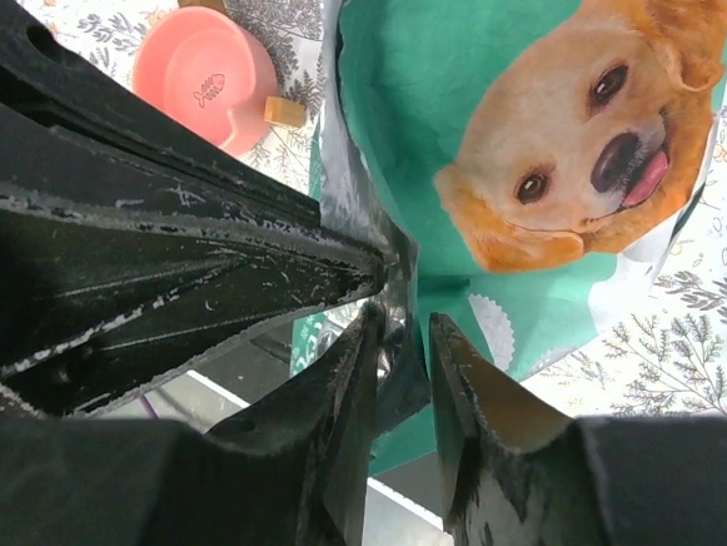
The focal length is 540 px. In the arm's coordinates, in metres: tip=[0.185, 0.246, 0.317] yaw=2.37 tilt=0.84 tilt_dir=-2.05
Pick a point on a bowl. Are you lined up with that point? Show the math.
Bowl: pixel (203, 72)
Spot straight below the gripper: (402, 325)
Error right in the picture ≈ -0.285 m
Error up in the picture ≈ 0.160 m
Picture right, in the arm's axes = (cos(yaw), sin(yaw)) = (cos(2.37), sin(2.37)) = (-0.717, 0.697)
Picture up, in the arm's axes = (-sin(yaw), cos(yaw)) = (-0.697, -0.717)
Move = error right × picture right + error up × picture up = -0.285 × (-0.717, 0.697) + 0.160 × (-0.697, -0.717) = (0.093, -0.313) m
Target = tip + move = (0.185, 0.246) + (0.093, -0.313) = (0.278, -0.067) m
Length of the move = √(0.093² + (-0.313)²) = 0.327 m
Lined up (within 0.02 m)? 0.327 ≥ 0.02, so no
